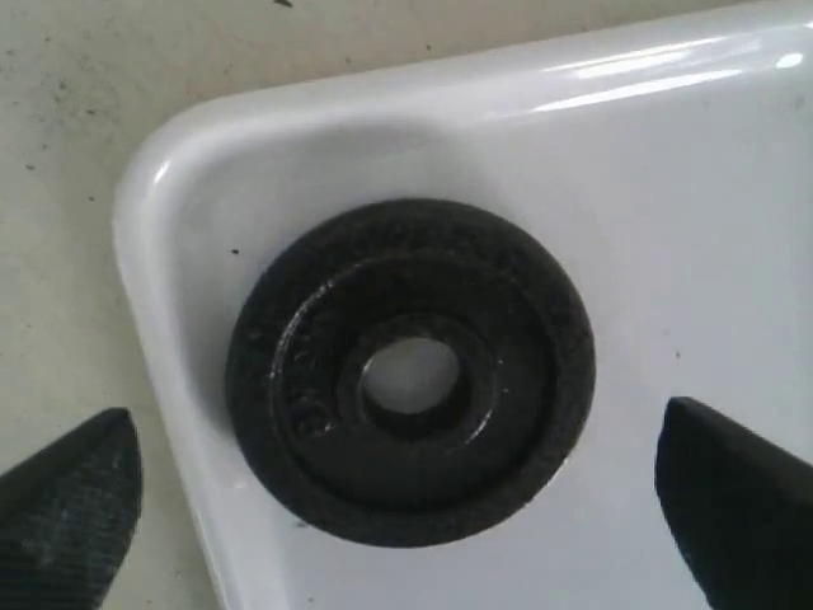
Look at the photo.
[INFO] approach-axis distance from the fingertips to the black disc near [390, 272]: 3.6 cm
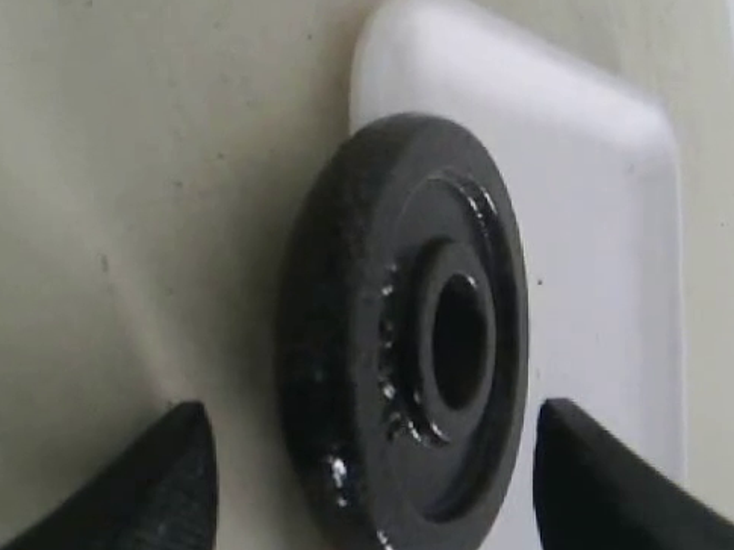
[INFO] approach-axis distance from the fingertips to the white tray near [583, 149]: 15.2 cm
